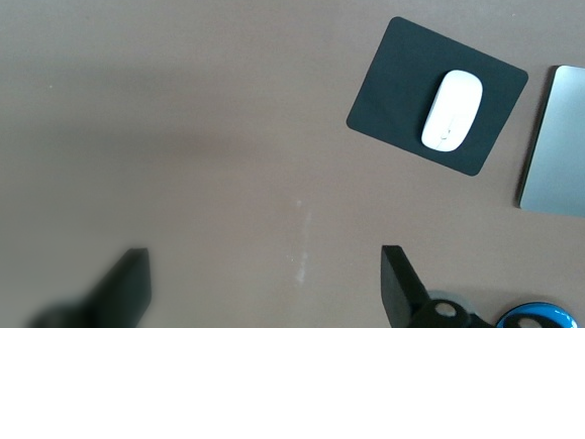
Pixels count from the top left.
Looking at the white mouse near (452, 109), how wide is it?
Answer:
~0.059 m
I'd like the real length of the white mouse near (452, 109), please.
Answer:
~0.110 m
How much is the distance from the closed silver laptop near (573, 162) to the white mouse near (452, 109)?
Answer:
~0.201 m
